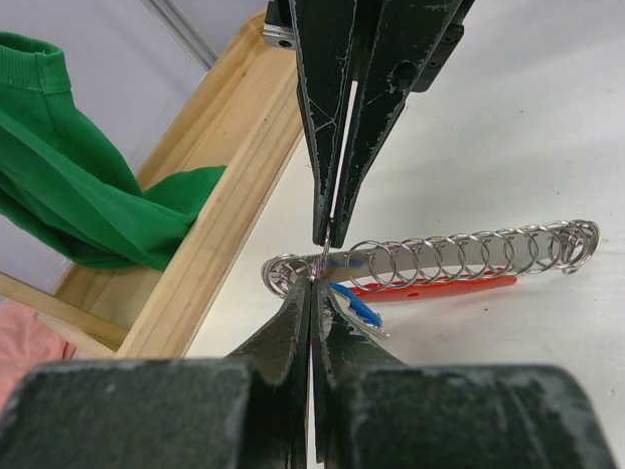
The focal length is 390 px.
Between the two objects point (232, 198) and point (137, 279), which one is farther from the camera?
point (137, 279)

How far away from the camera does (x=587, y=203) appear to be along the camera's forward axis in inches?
8.89

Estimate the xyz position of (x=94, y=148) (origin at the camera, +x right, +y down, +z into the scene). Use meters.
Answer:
(-0.168, -0.066, 0.302)

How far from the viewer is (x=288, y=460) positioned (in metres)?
0.062

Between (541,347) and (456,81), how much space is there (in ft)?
0.823

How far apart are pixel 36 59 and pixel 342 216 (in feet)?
0.772

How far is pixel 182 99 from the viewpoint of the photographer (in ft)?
2.610

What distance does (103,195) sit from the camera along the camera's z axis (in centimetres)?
30.4

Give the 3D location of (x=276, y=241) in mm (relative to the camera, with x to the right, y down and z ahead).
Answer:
(-34, 6, 370)

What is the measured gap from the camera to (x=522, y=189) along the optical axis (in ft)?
0.836

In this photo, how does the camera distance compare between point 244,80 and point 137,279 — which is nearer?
point 137,279

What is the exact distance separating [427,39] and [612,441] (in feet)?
0.592

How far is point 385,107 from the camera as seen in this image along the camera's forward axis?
0.129 meters

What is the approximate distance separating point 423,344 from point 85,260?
14.85 inches

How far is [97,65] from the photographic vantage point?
0.658 m

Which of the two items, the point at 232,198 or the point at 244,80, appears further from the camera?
the point at 244,80

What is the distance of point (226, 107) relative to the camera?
24.13 inches
